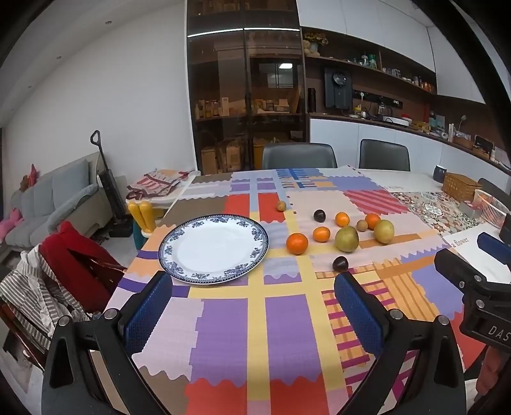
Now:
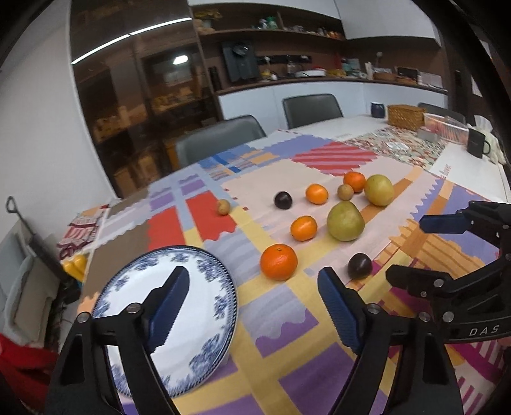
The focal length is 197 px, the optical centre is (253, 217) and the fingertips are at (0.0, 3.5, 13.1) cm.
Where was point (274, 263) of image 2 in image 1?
[293, 242]
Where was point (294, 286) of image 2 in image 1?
[299, 260]
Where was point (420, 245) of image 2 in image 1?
[391, 275]
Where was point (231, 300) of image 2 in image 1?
[262, 251]
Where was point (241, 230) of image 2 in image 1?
[286, 223]
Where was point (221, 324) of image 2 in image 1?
[251, 259]
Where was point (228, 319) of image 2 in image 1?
[256, 259]
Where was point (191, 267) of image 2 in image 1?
[248, 230]
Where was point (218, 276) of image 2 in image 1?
[261, 239]
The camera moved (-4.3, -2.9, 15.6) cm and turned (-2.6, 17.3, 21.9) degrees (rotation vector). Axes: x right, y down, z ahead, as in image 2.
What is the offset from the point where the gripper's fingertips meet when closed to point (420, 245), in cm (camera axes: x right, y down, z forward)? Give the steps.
Match in image 1: (391, 275)
Lens distortion: too large to triangulate
Depth by eye ≈ 18.4 cm
Right of the camera ≈ 21.6 cm
Down from the camera ≈ 3.7 cm
From the fingertips = (right, down, depth) - fingertips = (21.6, 3.7, 18.4) - (0.0, 3.5, 13.1) = (21.6, 0.2, 5.3) cm
Would the fingertips close on that exact spot? no
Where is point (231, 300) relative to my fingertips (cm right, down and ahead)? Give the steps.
Match in image 1: (262, 251)
Lens distortion: too large to triangulate
Depth by eye ≈ 18.4 cm
Right of the camera ≈ -2.2 cm
Down from the camera ≈ 8.3 cm
From the fingertips = (right, down, depth) - fingertips = (-2.2, 8.3, 18.4) - (0.0, 3.5, 13.1) = (-2.2, 4.8, 5.3) cm
Would the fingertips close on that exact spot? no
